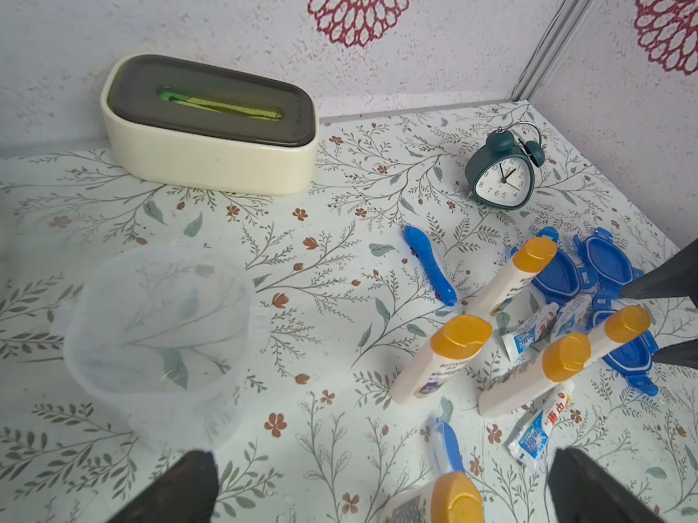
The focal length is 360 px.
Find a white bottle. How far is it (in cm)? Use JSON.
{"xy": [457, 343], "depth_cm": 24.0}
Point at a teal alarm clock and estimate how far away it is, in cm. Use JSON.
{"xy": [500, 168], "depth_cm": 48.1}
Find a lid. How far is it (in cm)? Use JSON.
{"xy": [173, 94], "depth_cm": 34.4}
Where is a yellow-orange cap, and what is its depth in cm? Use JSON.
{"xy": [457, 504], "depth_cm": 18.4}
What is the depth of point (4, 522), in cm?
21.0
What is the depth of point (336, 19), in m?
0.452
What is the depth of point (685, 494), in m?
0.359
